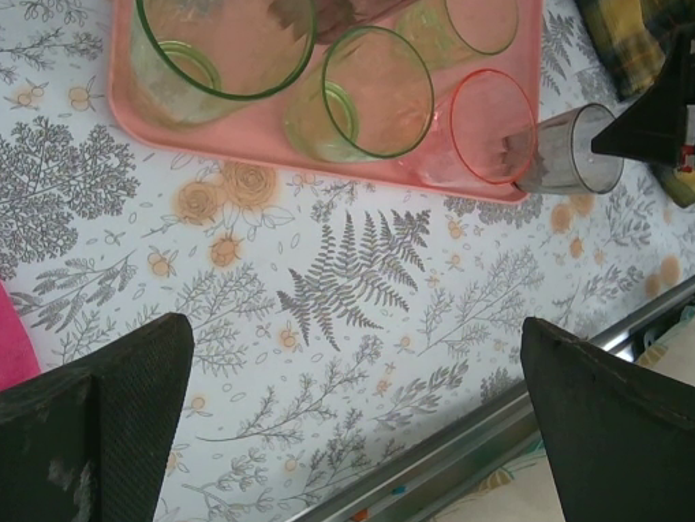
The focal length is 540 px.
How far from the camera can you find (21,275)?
32.3cm

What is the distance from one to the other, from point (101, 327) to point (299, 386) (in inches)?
5.86

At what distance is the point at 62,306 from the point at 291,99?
0.205 m

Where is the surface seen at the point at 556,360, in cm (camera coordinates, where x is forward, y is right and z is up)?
(12.2, 4.8, -2.3)

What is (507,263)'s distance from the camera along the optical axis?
1.688 ft

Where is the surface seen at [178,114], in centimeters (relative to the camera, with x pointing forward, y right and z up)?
(29.0, -9.2, 8.0)

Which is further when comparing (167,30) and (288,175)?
(288,175)

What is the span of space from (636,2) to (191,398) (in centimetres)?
58.1

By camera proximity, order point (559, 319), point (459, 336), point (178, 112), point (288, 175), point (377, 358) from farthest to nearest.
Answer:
1. point (559, 319)
2. point (459, 336)
3. point (377, 358)
4. point (288, 175)
5. point (178, 112)

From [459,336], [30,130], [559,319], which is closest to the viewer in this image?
[30,130]

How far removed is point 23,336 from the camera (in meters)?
0.310

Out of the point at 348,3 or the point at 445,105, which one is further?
the point at 445,105

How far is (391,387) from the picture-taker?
451 mm

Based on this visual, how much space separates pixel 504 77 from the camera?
15.16 inches

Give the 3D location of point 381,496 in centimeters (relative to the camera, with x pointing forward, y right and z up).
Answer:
(44.9, 2.9, -19.8)

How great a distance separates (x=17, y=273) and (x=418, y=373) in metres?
0.312

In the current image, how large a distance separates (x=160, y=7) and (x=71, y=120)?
0.101m

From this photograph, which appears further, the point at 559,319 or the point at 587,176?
the point at 559,319

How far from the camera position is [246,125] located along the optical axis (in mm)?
386

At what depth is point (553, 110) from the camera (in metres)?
0.547

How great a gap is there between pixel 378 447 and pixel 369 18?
32.9 centimetres

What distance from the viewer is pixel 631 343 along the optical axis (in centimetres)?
60.3

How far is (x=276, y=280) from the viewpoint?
1.320ft
